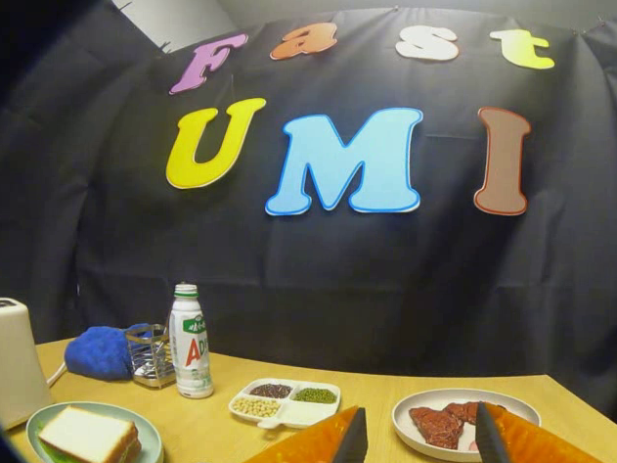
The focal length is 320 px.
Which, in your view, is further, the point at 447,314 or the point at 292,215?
the point at 292,215

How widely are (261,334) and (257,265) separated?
17.9 cm

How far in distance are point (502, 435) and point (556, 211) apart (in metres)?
0.70

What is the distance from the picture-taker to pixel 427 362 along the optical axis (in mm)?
603

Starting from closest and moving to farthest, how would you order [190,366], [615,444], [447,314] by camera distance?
[615,444], [190,366], [447,314]

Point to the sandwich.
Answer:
(90, 438)

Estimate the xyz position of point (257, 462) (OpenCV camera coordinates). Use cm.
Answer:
(-2.7, 8.6, 8.3)

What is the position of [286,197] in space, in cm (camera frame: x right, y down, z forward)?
(-5.7, -9.3, 76.2)

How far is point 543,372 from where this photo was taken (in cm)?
49.8

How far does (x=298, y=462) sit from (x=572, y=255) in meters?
0.73

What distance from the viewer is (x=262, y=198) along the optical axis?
30.82 inches

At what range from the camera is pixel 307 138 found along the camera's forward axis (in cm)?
78.9

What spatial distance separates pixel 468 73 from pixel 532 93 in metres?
0.18

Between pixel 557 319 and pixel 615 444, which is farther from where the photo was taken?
pixel 557 319

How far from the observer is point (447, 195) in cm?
64.7

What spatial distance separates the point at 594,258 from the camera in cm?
49.1

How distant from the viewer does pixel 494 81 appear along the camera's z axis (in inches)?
27.03

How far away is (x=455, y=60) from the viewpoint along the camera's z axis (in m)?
0.74
